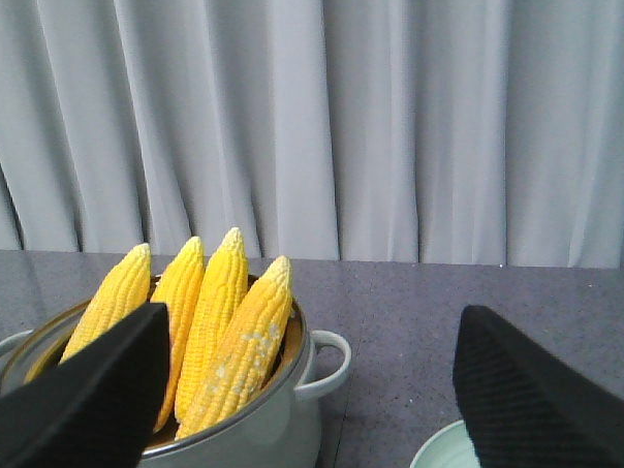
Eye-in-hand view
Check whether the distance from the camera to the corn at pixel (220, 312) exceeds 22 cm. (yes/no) Yes
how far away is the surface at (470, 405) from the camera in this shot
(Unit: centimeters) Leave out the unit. 11.2
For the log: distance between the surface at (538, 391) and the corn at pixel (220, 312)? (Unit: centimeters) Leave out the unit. 39.1
